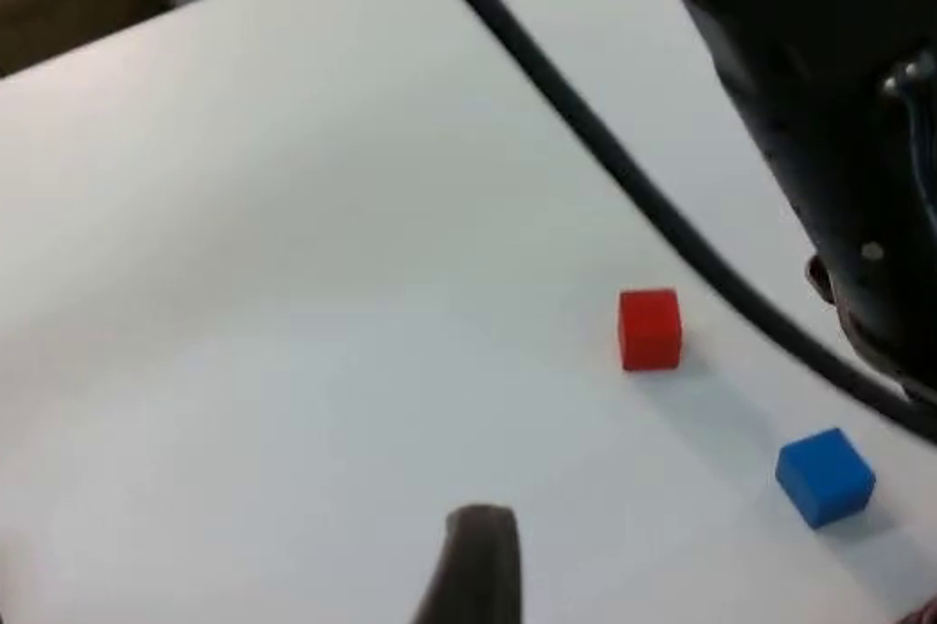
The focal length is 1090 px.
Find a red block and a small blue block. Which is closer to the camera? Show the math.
Red block: pixel (650, 326), depth: about 54.6 cm
Small blue block: pixel (826, 475), depth: about 48.6 cm
Compare the depths: 48.6 < 54.6
Closer: small blue block
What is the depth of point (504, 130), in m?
0.697
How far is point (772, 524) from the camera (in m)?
0.504
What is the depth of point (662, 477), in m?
0.524
